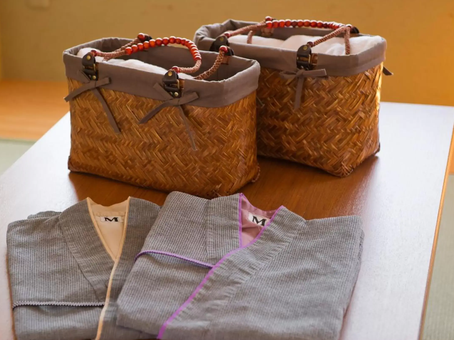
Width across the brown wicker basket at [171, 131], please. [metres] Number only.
0.26
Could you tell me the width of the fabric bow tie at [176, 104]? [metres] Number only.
0.08
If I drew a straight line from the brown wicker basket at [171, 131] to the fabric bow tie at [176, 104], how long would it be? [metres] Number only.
0.05
